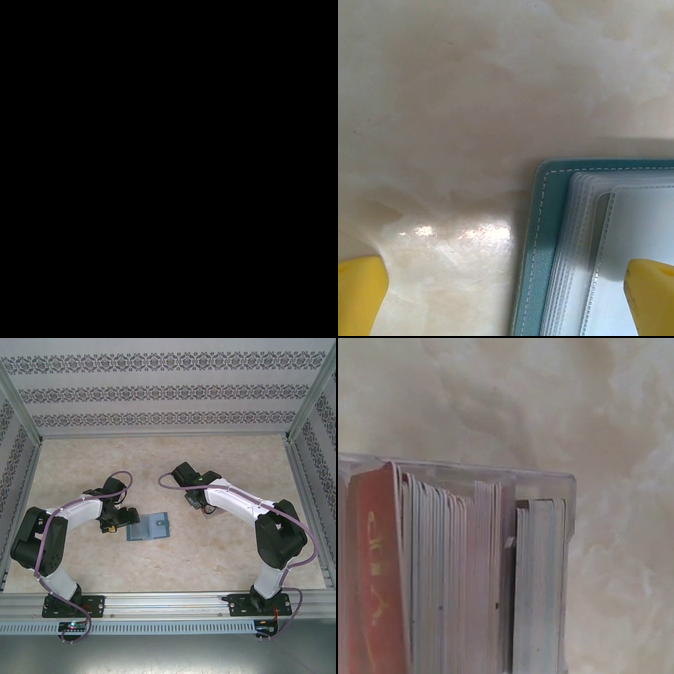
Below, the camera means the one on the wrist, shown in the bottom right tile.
The distance from the camera to the red card at (375, 605) is 10 cm.
The distance from the camera to the surface at (418, 671) is 10 cm.
The surface at (648, 508) is at a depth of 26 cm.
Between the surface at (574, 459) and the surface at (428, 502), the object deeper in the scene is the surface at (574, 459).
Looking through the camera, the surface at (598, 503) is about 24 cm away.
The camera depth at the surface at (644, 575) is 26 cm.
Measured from the camera, the surface at (432, 611) is 10 cm away.
The distance separating the red card at (375, 605) and the surface at (428, 502) is roughly 3 cm.
